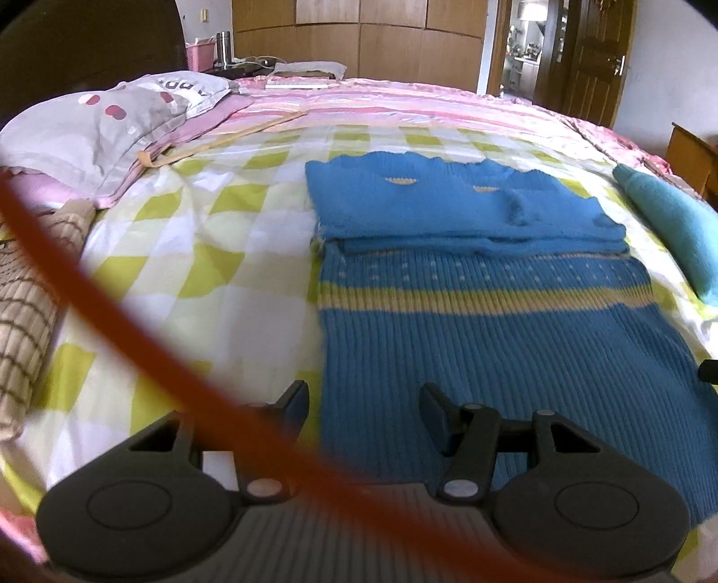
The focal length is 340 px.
Can you tell me which is farther away, pixel column 194, row 354 or pixel column 349, row 29? Pixel column 349, row 29.
checking depth order, pixel column 140, row 121 or pixel column 228, row 42 nearer the camera? Pixel column 140, row 121.
depth of pixel column 324, row 335 ~20 centimeters.
Pixel column 194, row 354 and pixel column 330, row 41: distance? ~227 centimeters.
Distance of pixel column 523, row 315 relative to pixel column 349, row 29? ~225 centimeters.
I'd like to know which is nearer the camera: pixel column 523, row 315 or pixel column 330, row 41. Pixel column 523, row 315.
How long would a straight line from pixel column 228, row 42 to pixel column 140, row 121 be? ~112 centimeters.
